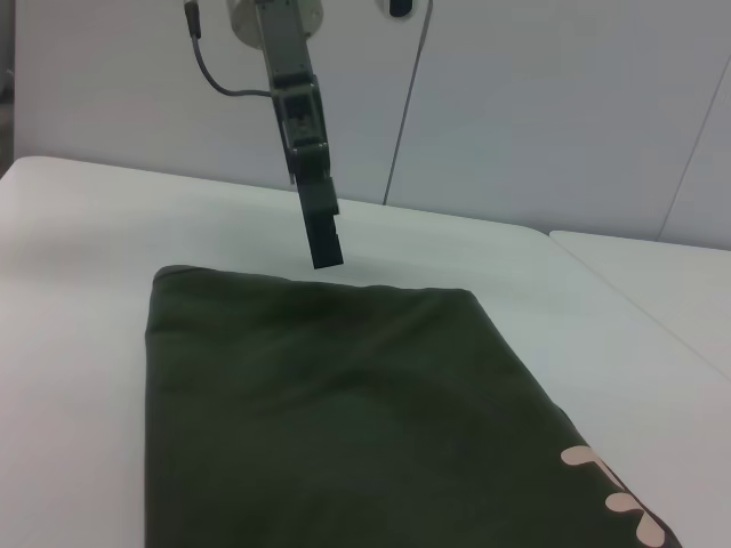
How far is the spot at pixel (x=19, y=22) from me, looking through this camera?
69.0 centimeters.
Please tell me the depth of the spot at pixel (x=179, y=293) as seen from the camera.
49.2 centimeters.
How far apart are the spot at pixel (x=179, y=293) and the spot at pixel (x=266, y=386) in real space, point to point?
12.9 centimeters.
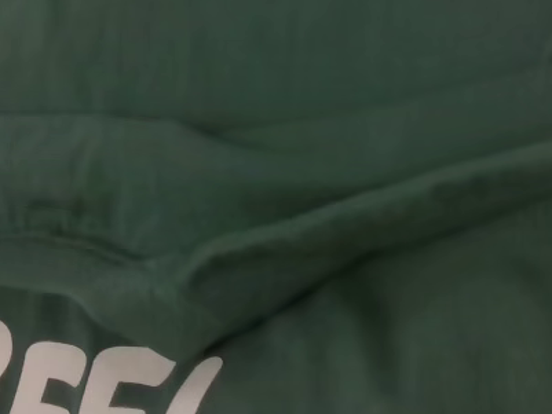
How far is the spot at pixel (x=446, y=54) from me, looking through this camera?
26.4 centimeters.
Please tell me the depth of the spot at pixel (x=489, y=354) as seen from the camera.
22.2 centimeters.
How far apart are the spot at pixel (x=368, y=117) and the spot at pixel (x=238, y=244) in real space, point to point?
6.0 centimeters.
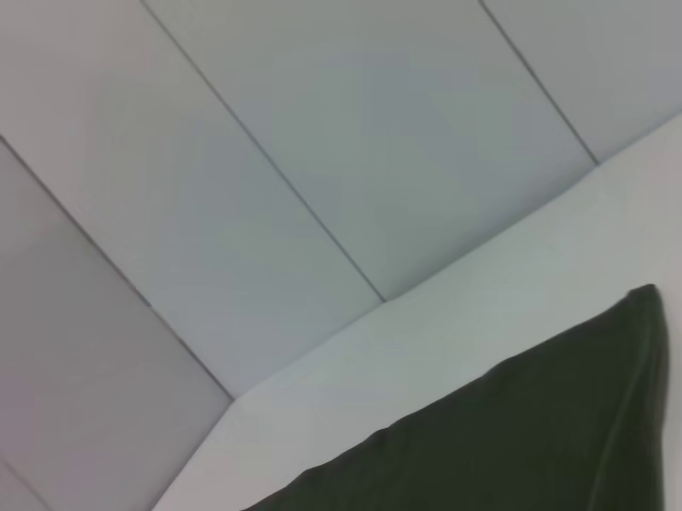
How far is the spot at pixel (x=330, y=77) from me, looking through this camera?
95.7 centimeters.
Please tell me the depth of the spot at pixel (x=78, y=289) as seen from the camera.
115.3 centimeters.
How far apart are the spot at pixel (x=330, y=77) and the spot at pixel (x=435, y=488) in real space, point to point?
64.6 centimeters.
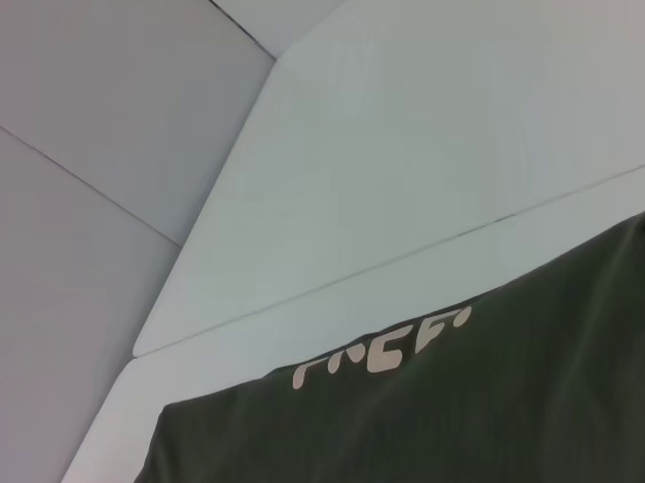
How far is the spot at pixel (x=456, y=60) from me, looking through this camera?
65.4 centimeters.
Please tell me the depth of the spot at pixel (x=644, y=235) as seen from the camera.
29.6 centimeters.
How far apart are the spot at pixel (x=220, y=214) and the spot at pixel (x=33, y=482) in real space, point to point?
39.6 centimeters.
